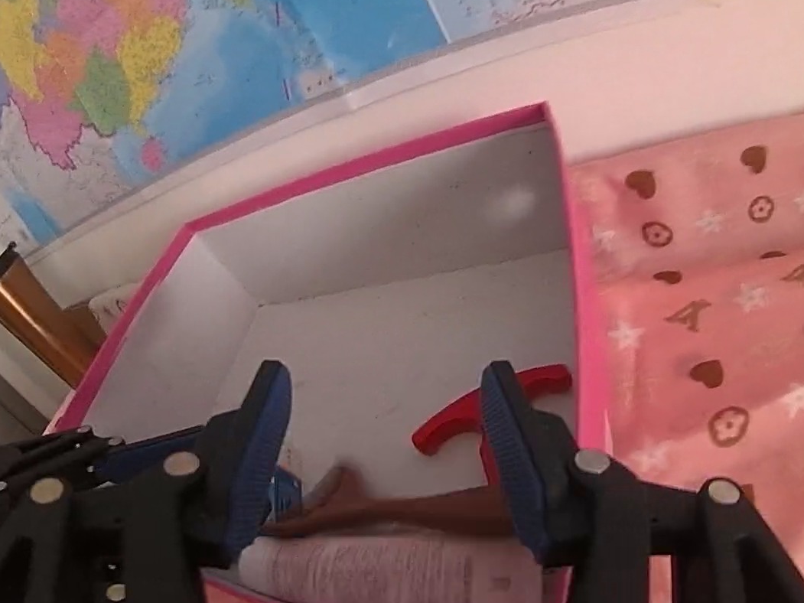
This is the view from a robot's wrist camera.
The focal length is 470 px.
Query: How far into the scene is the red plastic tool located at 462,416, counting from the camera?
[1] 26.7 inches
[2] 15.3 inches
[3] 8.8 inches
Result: [3] 8.8 inches
